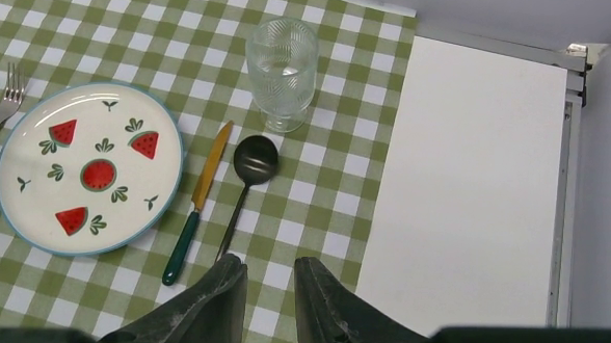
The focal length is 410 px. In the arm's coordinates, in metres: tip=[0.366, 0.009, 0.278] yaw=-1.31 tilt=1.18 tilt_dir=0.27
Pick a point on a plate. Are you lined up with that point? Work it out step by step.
Plate: pixel (93, 160)
Spot straight below the gripper: (277, 314)
Gap right in the picture: about -0.209 m
Gap up in the picture: about 0.166 m
Picture right, in the arm's axes = (cos(yaw), sin(yaw)) = (cos(-1.31), sin(-1.31)) = (0.258, -0.966)
Picture up, in the arm's axes = (-sin(yaw), cos(yaw)) = (0.966, 0.258)
Move = gap right * picture right + gap up * picture up = -0.209 * (0.258, -0.966) + 0.166 * (0.966, 0.258) = (0.106, 0.245) m
Target = tip + move = (0.366, 0.009) + (0.106, 0.245) = (0.472, 0.254) m
Distance to move = sqrt(0.106^2 + 0.245^2) = 0.267 m
Lined up (within 0.02 m)? 0.267 >= 0.02, so no
